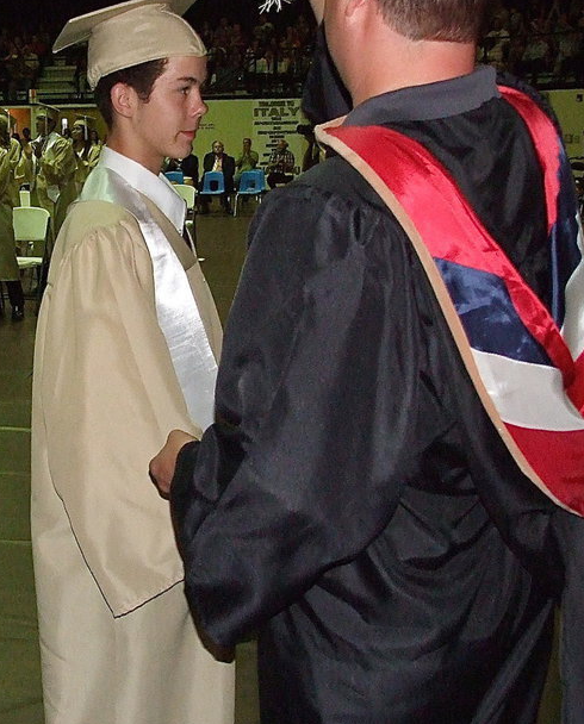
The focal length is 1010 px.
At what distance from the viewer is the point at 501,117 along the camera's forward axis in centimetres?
111

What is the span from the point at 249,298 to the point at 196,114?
1.09 metres

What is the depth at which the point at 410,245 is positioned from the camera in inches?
38.9

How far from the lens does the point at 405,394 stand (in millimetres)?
985

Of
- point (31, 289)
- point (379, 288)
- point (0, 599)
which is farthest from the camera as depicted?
point (31, 289)

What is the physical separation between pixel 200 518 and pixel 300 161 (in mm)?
19651

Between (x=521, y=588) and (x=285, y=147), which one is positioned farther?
(x=285, y=147)

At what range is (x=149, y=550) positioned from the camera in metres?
1.65

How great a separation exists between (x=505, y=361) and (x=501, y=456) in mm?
102

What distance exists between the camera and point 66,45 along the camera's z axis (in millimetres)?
1916

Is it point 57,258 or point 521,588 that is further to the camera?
point 57,258

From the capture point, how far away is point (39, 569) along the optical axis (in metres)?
1.82

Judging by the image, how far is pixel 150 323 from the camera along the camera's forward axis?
171 cm

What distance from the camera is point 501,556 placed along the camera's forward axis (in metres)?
1.16

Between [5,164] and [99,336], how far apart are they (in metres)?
7.18

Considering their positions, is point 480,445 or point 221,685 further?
point 221,685

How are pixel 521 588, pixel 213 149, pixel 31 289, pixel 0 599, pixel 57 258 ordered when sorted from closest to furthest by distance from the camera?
pixel 521 588, pixel 57 258, pixel 0 599, pixel 31 289, pixel 213 149

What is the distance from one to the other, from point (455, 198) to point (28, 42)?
24196 millimetres

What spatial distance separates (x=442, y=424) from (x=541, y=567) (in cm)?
23

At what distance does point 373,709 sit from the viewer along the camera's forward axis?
1107mm

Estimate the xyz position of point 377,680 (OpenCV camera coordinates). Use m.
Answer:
(0.09, 0.34, 1.10)

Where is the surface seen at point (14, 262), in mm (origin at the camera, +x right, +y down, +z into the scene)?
(-2279, -819, 8331)

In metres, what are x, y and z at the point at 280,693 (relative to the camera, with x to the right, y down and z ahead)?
(-0.01, 0.38, 1.18)
